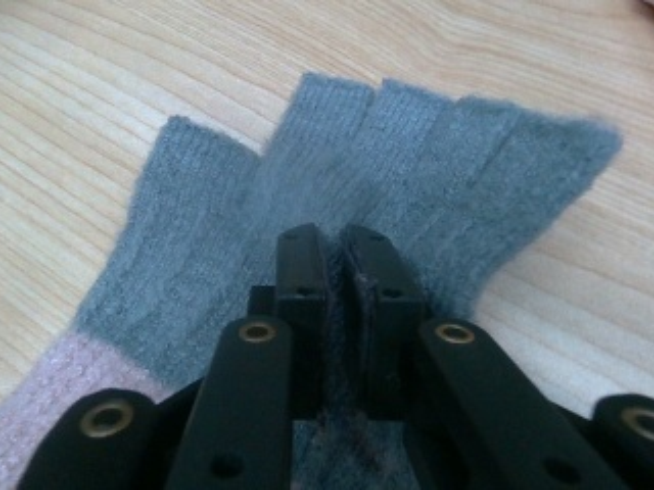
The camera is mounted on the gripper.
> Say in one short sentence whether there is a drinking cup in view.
No, there is no drinking cup in view.
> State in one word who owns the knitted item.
Unknown
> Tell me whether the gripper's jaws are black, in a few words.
Yes, they're black.
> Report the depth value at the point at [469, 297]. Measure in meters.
0.097
